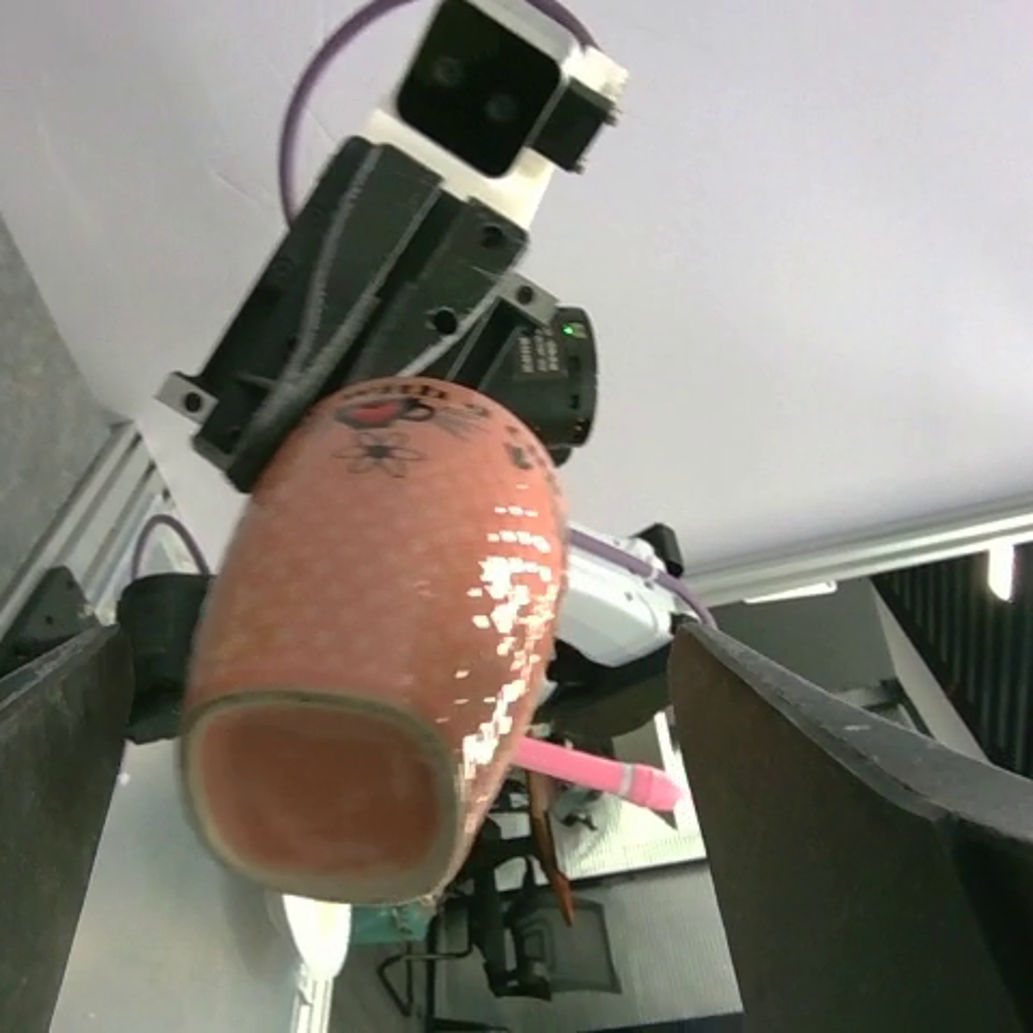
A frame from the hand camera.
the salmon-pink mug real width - 6 centimeters
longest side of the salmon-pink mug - 10 centimeters
